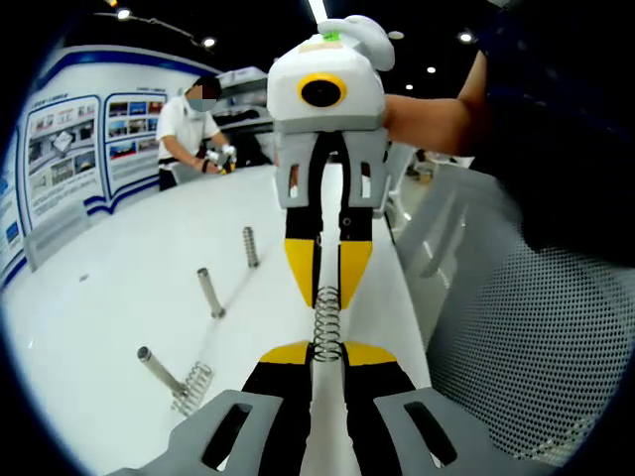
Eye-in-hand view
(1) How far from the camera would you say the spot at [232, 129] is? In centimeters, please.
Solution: About 191.9 centimeters
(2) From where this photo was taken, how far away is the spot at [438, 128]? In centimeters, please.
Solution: About 21.7 centimeters
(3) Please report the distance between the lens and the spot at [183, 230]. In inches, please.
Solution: About 16.5 inches
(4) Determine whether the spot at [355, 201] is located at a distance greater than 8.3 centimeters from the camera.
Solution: Yes
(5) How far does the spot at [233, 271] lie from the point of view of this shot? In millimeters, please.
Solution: About 280 millimeters
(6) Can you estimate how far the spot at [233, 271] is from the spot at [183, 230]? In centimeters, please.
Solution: About 25.8 centimeters
